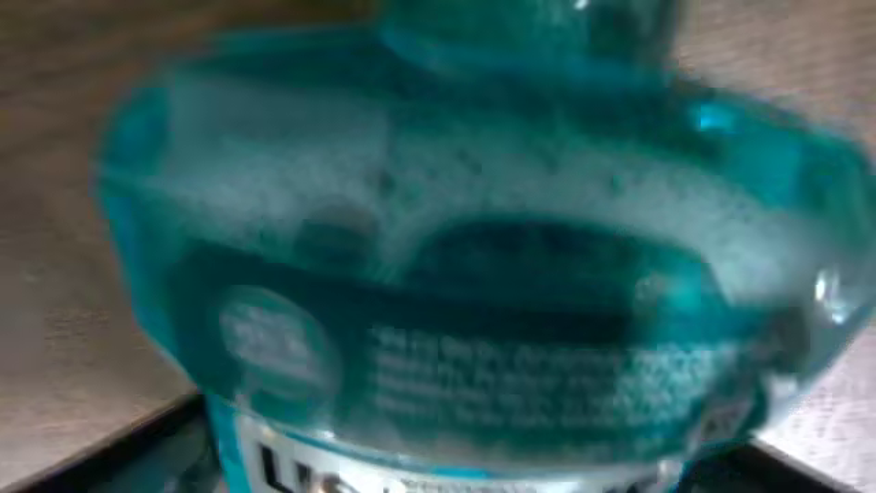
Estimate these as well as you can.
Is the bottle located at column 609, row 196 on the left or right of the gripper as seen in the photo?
right
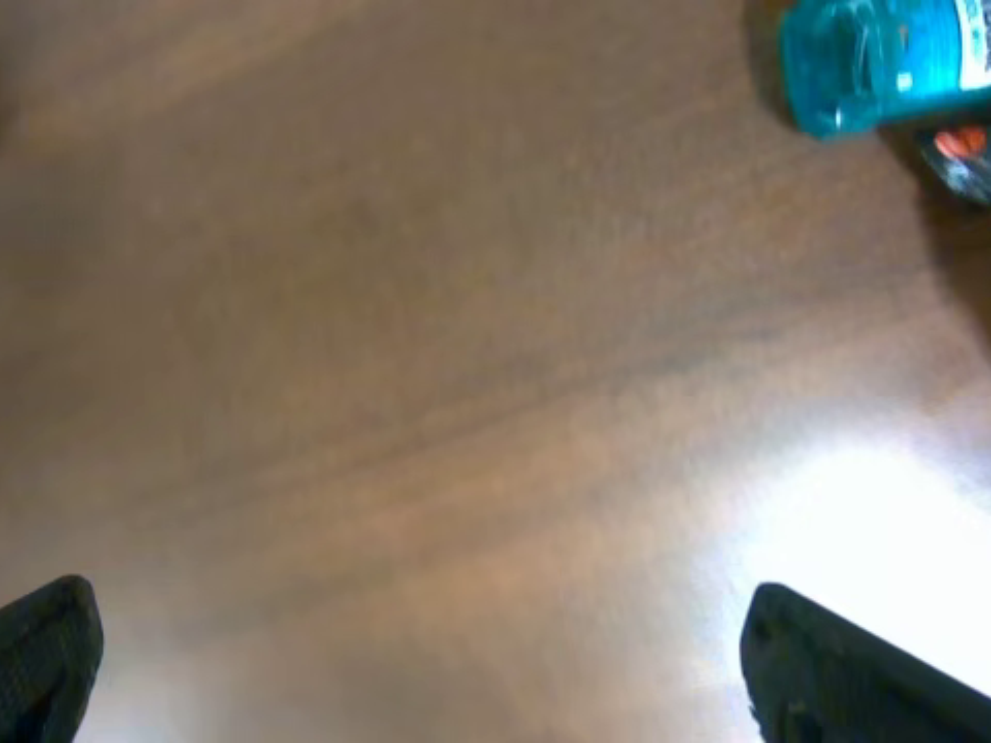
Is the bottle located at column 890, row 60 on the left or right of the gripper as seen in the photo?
right
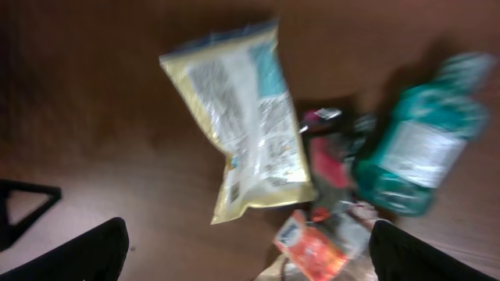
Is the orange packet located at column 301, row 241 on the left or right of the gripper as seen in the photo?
right
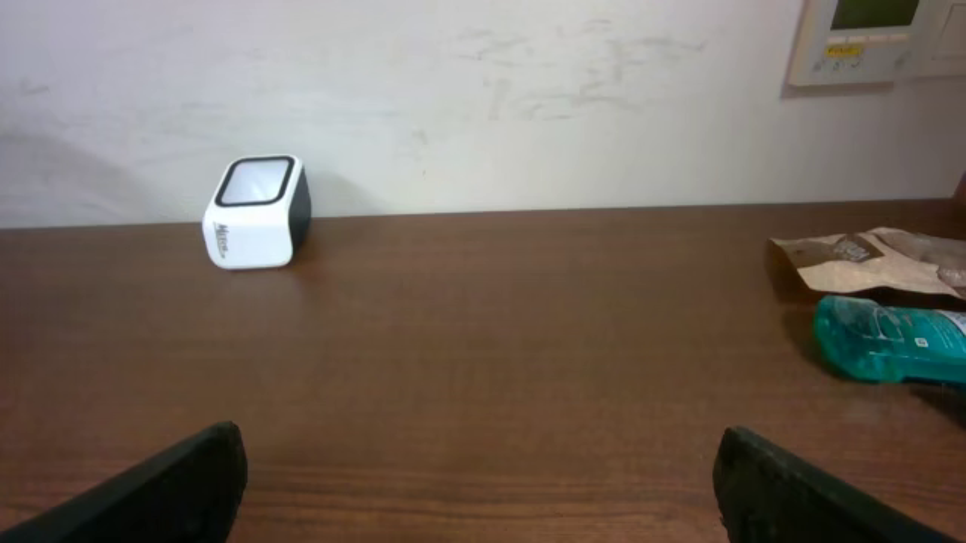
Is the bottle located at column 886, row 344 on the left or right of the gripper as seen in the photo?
right
